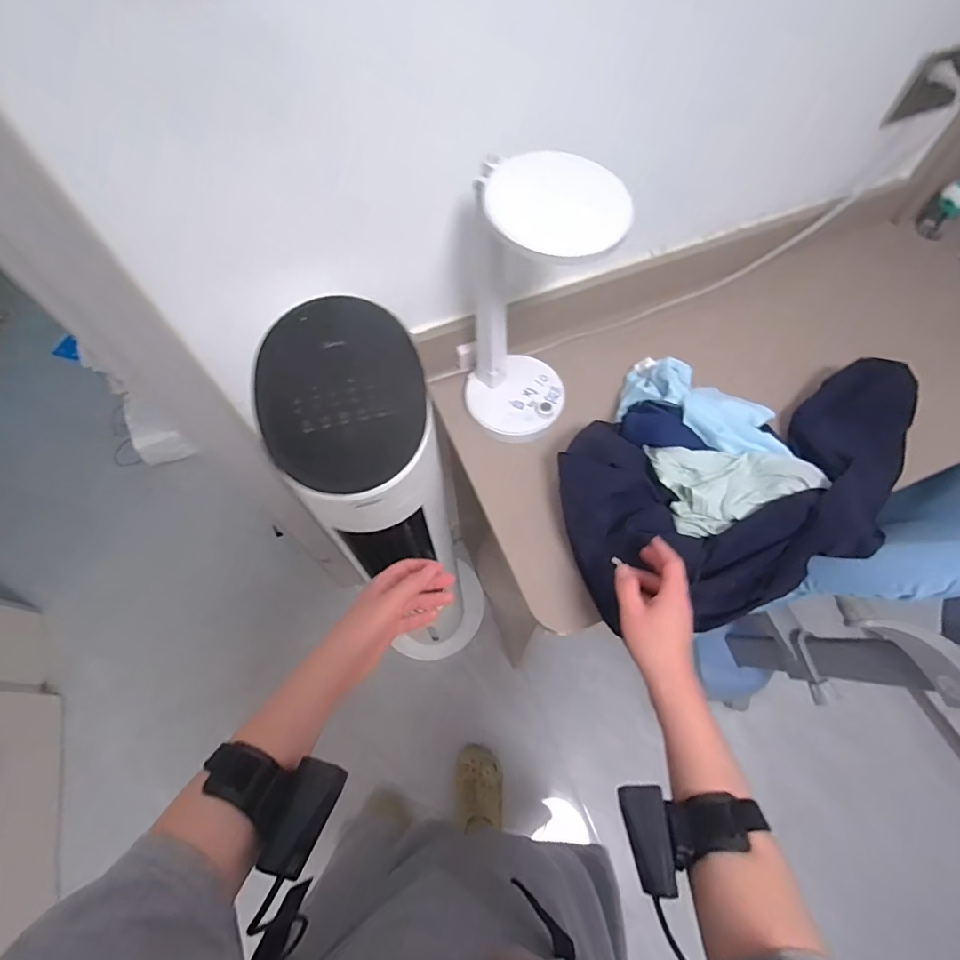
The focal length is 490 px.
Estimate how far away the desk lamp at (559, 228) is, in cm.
59.9
